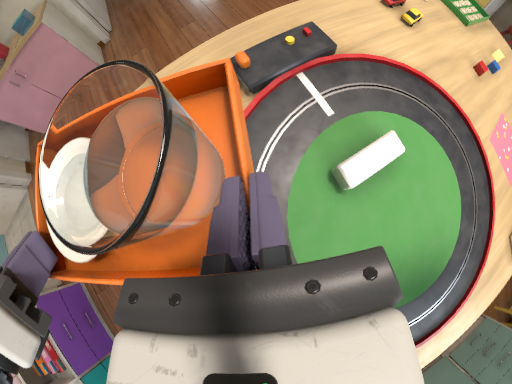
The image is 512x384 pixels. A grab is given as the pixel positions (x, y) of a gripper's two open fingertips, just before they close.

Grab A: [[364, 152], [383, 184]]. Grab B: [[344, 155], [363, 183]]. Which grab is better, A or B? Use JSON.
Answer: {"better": "B", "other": "finger_hits_object"}

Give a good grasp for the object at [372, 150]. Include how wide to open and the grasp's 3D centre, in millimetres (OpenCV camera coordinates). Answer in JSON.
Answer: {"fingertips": [[357, 144], [377, 177]], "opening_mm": 62, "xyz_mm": [179, -50, 323]}

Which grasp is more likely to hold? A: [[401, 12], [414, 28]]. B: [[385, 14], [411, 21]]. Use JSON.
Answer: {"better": "A", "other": "finger_hits_object"}

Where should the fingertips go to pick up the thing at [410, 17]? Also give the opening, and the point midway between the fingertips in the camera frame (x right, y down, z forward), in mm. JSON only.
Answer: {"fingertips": [[398, 10], [421, 27]], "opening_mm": 73, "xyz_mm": [394, -442, 343]}

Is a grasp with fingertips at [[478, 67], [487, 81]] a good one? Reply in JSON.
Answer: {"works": false, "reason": "finger_hits_object"}

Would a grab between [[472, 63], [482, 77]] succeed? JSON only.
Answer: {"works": true}

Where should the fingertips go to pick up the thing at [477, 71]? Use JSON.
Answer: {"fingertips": [[468, 58], [488, 79]]}

